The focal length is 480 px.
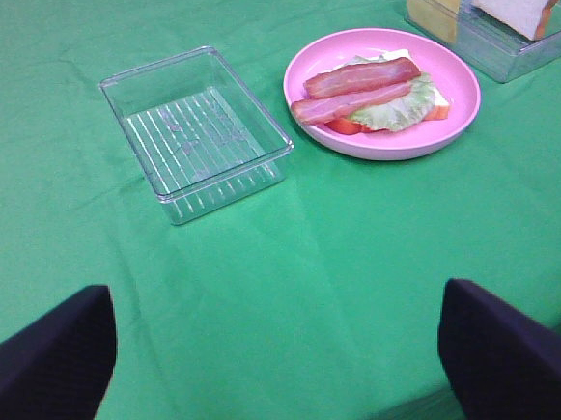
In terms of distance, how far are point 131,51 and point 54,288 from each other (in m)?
0.345

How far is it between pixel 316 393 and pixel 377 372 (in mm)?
48

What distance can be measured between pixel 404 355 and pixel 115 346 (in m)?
0.286

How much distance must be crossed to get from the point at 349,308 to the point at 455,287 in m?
0.281

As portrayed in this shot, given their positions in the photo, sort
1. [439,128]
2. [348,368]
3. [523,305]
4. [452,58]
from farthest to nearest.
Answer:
[452,58] > [439,128] > [523,305] > [348,368]

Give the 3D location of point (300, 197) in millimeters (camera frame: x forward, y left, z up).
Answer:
(459, -20, 12)

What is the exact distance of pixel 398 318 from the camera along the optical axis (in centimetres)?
38.2

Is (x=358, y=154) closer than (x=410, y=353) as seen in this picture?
No

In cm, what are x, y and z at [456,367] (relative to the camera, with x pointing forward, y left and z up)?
(11.4, -4.1, -3.7)

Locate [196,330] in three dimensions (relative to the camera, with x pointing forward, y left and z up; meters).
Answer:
(0.377, 0.066, -0.094)

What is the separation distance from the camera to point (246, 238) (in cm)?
42.9

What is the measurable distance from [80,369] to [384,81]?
1.558 feet

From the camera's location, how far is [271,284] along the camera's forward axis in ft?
1.316

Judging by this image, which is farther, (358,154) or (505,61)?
(505,61)

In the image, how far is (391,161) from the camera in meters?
0.487

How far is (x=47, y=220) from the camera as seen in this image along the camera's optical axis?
1.459ft

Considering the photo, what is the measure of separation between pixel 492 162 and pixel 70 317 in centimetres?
46.8

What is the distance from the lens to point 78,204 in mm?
457

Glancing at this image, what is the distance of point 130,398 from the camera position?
13.63 inches

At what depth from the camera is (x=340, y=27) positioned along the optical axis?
64.3 centimetres

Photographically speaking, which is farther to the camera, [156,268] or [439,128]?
[439,128]

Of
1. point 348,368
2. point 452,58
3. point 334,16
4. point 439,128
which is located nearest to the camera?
point 348,368

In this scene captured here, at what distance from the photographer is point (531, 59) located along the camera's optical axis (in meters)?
0.557
